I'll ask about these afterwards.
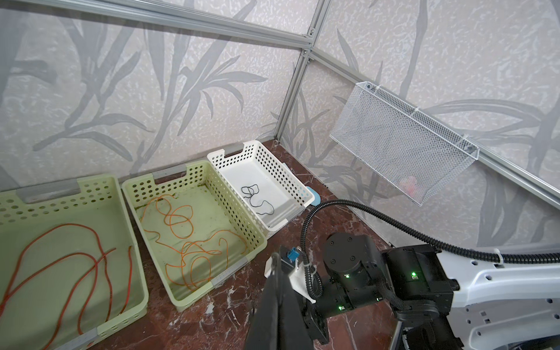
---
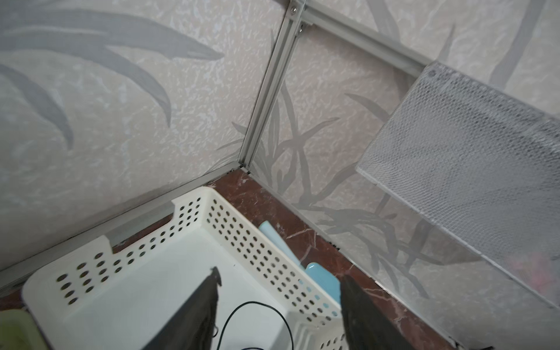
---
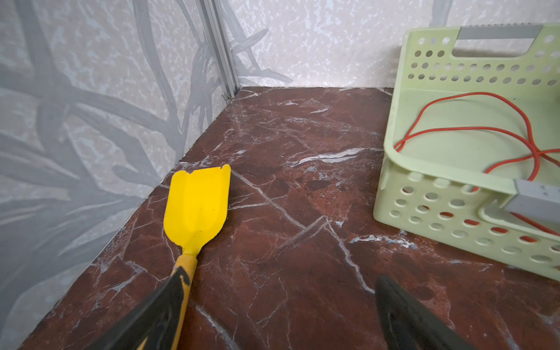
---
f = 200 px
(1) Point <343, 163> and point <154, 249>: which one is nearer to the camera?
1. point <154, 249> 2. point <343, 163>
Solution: 1
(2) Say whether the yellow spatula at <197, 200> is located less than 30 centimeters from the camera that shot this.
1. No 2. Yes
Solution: 2
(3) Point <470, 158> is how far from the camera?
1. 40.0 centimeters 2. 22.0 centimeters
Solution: 2
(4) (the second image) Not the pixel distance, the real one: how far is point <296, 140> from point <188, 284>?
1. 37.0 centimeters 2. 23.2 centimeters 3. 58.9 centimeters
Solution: 1
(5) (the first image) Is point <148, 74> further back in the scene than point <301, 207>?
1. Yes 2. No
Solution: 2
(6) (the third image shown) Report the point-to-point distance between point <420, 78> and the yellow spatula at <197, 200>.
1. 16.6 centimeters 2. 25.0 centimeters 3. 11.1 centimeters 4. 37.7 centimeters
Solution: 4
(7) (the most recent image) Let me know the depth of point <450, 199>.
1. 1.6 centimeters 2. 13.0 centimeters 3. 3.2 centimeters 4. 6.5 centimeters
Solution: 2
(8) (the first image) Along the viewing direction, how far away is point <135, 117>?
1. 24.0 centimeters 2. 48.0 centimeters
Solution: 2
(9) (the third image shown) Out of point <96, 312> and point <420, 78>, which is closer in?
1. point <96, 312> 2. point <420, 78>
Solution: 1
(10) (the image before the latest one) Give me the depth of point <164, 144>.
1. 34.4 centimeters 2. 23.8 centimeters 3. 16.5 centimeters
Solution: 1
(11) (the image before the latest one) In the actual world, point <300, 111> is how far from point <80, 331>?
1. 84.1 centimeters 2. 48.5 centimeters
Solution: 2
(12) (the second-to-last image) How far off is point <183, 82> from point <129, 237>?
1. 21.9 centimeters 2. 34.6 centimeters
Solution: 1
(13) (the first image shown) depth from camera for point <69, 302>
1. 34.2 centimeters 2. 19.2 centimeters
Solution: 1
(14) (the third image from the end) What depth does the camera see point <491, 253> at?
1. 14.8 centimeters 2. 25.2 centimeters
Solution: 2
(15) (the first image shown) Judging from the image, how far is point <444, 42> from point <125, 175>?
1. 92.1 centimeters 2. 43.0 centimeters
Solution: 1
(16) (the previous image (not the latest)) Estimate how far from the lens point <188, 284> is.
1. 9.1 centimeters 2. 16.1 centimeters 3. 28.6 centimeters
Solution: 3
